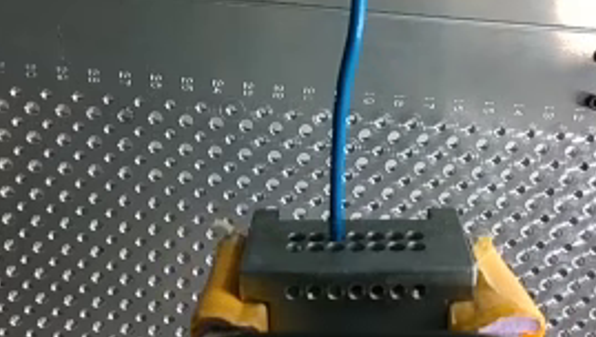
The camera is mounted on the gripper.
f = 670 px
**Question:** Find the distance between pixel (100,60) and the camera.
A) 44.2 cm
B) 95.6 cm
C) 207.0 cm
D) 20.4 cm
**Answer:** A)

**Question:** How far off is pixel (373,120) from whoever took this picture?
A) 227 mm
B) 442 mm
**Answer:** B)

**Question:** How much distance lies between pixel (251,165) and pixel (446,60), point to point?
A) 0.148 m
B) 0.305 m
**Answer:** A)

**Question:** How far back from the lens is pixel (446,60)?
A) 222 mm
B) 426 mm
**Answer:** B)

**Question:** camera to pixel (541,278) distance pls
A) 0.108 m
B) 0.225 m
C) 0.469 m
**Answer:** C)

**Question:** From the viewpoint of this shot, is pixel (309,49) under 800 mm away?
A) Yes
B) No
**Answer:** A)

